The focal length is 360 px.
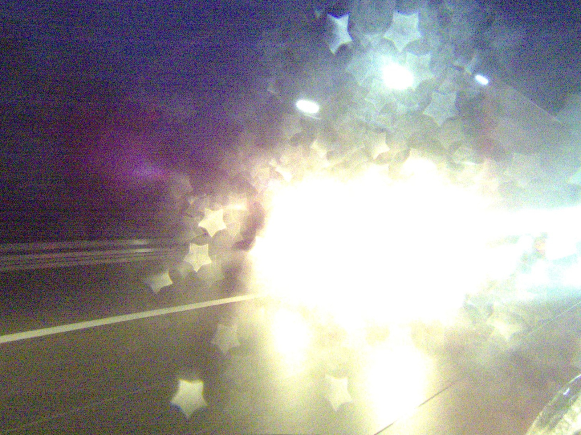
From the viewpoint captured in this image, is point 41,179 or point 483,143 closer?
point 483,143

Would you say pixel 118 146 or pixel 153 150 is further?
pixel 153 150

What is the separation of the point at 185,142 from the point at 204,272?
5.61 meters

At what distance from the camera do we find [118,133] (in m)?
11.8

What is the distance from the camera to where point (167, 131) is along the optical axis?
41.5 ft

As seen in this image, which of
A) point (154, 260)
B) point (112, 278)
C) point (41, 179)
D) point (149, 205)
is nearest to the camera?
point (112, 278)

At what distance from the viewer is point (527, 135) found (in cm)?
800

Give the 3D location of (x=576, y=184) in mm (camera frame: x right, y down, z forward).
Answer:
(8458, -956, 10932)

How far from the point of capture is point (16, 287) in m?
6.93

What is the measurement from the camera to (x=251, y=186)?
55.6ft

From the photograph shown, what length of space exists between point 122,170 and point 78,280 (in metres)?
4.63

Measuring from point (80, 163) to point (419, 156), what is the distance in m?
10.2

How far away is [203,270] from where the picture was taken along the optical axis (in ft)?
30.6

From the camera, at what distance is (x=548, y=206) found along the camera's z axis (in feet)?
29.6

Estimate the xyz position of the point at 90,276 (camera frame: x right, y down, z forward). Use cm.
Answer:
(-445, 125, 790)

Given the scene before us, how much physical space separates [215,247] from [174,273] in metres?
1.41

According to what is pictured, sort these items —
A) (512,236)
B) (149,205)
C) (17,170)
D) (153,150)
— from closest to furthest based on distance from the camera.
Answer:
1. (512,236)
2. (17,170)
3. (149,205)
4. (153,150)

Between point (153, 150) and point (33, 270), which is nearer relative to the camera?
point (33, 270)

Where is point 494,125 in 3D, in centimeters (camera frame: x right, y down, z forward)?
(384, -168, 691)

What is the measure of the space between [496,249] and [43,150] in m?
12.4

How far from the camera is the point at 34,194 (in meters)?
10.4

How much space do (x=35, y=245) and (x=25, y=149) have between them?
14.9ft

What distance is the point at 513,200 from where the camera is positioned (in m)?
7.32
